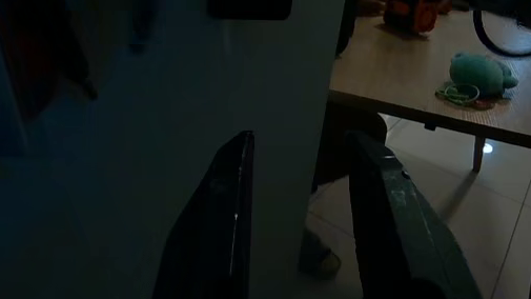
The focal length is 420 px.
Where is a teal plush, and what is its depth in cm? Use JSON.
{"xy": [478, 71], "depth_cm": 57.5}
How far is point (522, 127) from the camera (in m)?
0.510
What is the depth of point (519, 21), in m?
0.224
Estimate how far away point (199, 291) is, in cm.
6.4
